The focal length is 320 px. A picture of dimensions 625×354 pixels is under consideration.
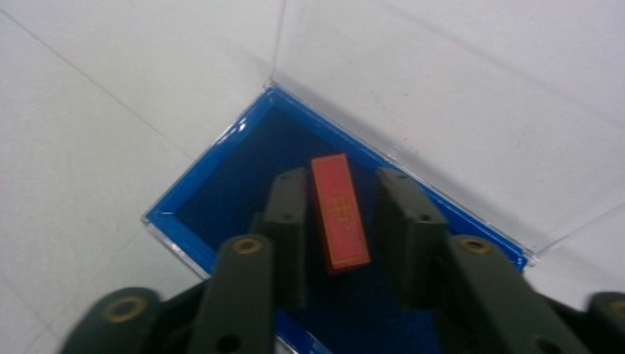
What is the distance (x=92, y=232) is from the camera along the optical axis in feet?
0.48

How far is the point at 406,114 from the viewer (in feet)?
0.54

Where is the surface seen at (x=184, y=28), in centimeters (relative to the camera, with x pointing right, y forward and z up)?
(-7.5, 18.8, 8.7)

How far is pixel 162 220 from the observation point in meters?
0.13

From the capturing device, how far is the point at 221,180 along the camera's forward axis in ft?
0.45

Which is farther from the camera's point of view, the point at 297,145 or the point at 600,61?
the point at 600,61

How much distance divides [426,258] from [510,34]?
0.17 meters

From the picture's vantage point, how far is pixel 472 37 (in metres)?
0.18

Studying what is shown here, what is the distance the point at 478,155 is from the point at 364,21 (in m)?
0.10

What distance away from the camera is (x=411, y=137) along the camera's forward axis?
16.1 centimetres

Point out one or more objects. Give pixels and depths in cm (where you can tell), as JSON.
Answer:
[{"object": "small red block", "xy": [339, 214]}, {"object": "shallow blue box", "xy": [221, 195], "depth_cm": 13.5}]

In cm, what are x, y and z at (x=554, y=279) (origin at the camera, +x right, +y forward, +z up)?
(10.4, 13.6, -4.4)

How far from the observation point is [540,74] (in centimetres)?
17.3

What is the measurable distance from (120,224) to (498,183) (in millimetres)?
179

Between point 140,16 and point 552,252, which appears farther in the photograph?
point 140,16

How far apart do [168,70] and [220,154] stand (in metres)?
0.07

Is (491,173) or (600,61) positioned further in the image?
(600,61)

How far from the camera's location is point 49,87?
0.17 meters
